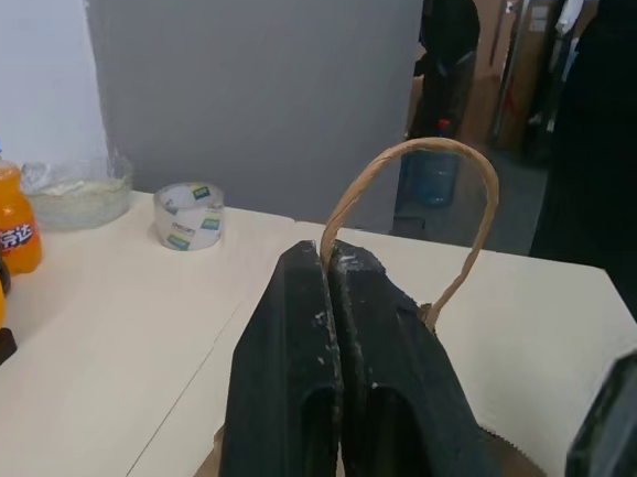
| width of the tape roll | 0.09 metres. |
